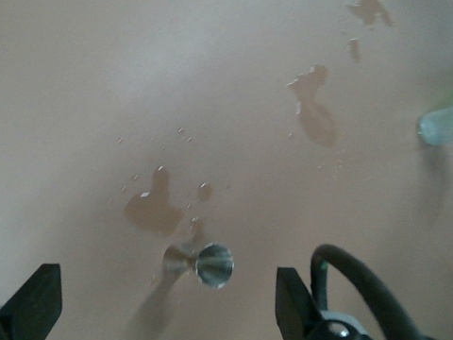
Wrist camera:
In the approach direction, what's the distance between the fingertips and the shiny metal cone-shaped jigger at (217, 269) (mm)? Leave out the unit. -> 250
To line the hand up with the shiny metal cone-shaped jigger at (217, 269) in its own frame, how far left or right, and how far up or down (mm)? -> right by 40 / down by 102
